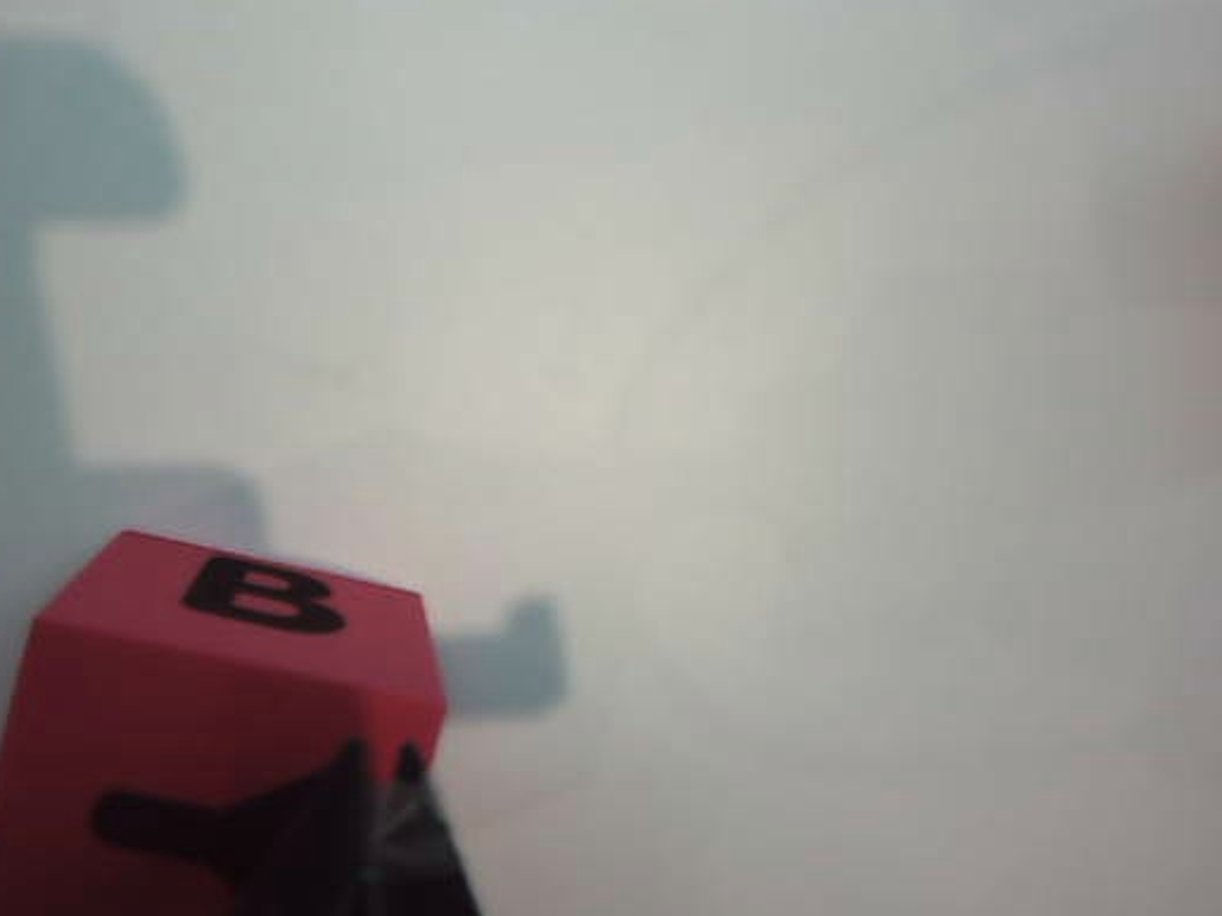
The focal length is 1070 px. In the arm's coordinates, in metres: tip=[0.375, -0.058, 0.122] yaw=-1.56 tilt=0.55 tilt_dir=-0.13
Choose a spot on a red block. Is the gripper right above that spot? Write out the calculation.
Red block: pixel (191, 672)
Where the gripper would land: (378, 664)
Error right in the picture ≈ -0.023 m
Error up in the picture ≈ 0.000 m
Picture right, in the arm's axes = (cos(yaw), sin(yaw)) = (cos(-1.56), sin(-1.56)) = (0.011, -1.000)
Picture up, in the arm's axes = (-sin(yaw), cos(yaw)) = (1.000, 0.011)
Move = error right × picture right + error up × picture up = -0.023 × (0.011, -1.000) + 0.000 × (1.000, 0.011) = (0.000, 0.023) m
New position = tip + move = (0.375, -0.058) + (0.000, 0.023) = (0.375, -0.035) m
Length of the move = √(0.000² + 0.023²) = 0.023 m
Lined up (within 0.02 m)? 0.023 ≥ 0.02, so no
